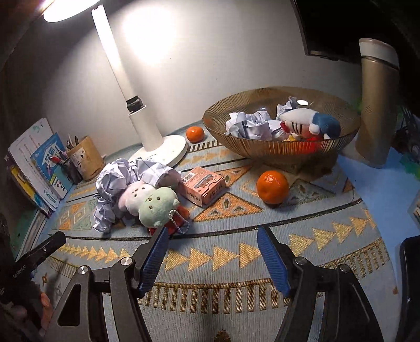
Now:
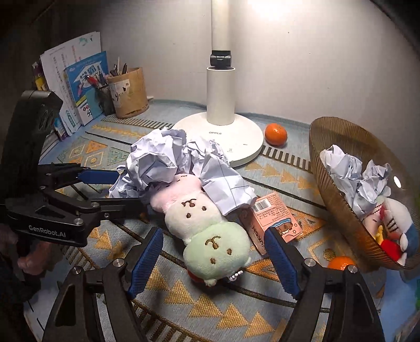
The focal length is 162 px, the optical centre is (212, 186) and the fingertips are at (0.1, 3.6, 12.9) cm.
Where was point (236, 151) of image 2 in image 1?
[167, 158]
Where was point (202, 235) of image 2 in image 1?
[144, 200]
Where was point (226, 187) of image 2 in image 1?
[151, 171]
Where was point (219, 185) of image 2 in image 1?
[147, 172]
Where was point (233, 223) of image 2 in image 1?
[161, 187]
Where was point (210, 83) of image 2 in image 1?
[135, 124]
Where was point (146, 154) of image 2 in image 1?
[104, 175]
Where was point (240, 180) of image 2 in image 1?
[160, 165]
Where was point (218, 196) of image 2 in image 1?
[149, 179]
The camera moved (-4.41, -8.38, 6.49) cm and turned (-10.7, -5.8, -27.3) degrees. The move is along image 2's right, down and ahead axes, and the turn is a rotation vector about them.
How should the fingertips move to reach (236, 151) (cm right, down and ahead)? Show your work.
Same point in image 1: (167, 158)
Lens distortion: small
With the camera's turn undone = (167, 158) rotated by (10.7, 5.8, 27.3) degrees = (207, 113)
Disparity in y = 113 − 151 = -38 px
Pixels from centre = 113 − 186 = -73 px
Depth = (focal length × move down − pixels from centre × move ahead) / disparity = (162 × (-8.38) − (-73) × 6.49) / (-38) = (-1357.56 − (-473.77)) / (-38) = -883.79 / (-38) = 23.3 cm
Right of the camera ≈ 3.5 cm
Down from the camera ≈ -5.2 cm
Offset = (right, down, depth) − fingertips = (3.5, -5.2, 23.3) − (0.1, 3.6, 12.9) = (3.4, -8.8, 10.4) cm
Is that point where the fingertips would close? no
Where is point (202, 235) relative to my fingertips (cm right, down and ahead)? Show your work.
Same point in image 1: (144, 200)
Lens distortion: small
With the camera's turn undone = (144, 200) rotated by (10.7, 5.8, 27.3) degrees = (169, 142)
Disparity in y = 142 − 235 = -93 px
Pixels from centre = 142 − 186 = -44 px
Depth = (focal length × move down − pixels from centre × move ahead) / disparity = (162 × (-8.38) − (-44) × 6.49) / (-93) = (-1357.56 − (-285.56)) / (-93) = -1072 / (-93) = 11.5 cm
Right of the camera = (x − centre x) × depth / focal length = (202 − 212) × 11.5 / 162 = -0.7 cm
Down from the camera = (y − centre y) × depth / focal length = (235 − 186) × 11.5 / 162 = 3.5 cm
Offset = (right, down, depth) − fingertips = (-0.7, 3.5, 11.5) − (0.1, 3.6, 12.9) = (-0.8, -0.1, -1.4) cm
Is that point where the fingertips would close? yes
